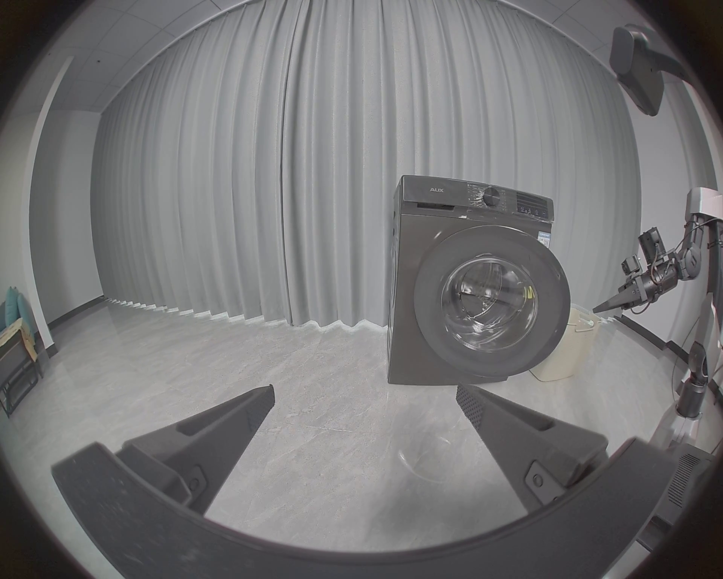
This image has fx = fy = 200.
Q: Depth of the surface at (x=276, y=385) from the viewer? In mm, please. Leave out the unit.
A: 808
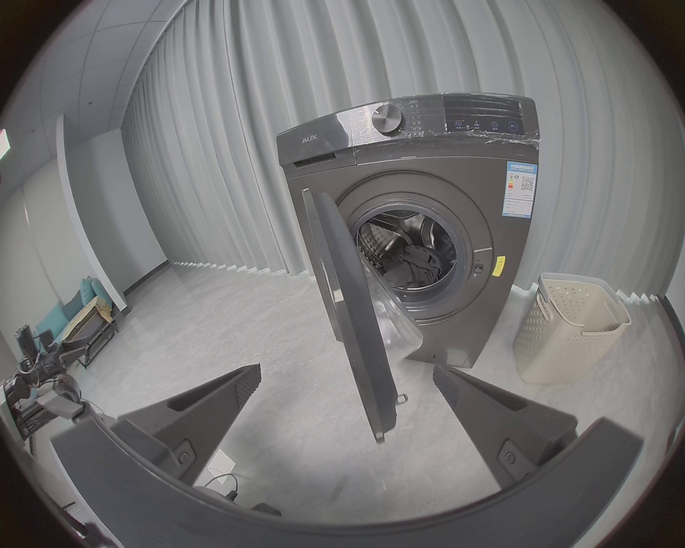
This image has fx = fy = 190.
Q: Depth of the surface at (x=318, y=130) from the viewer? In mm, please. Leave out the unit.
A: 356
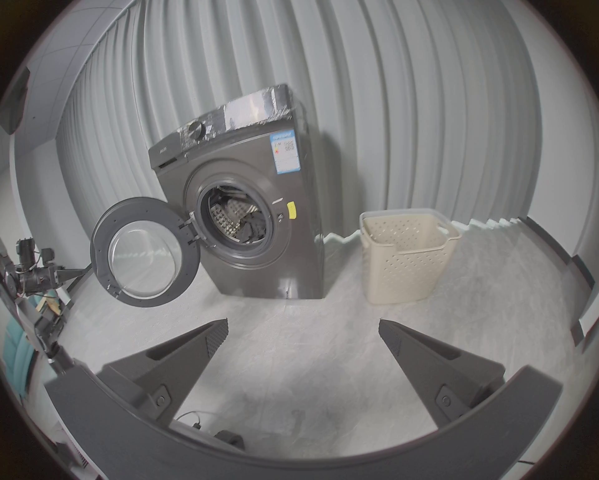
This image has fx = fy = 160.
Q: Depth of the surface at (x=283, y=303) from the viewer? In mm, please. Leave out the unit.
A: 793
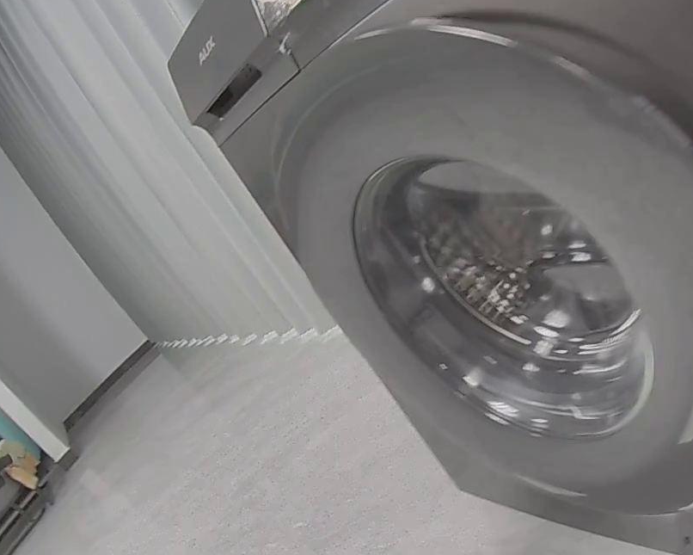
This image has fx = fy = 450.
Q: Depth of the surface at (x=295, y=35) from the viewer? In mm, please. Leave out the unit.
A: 361
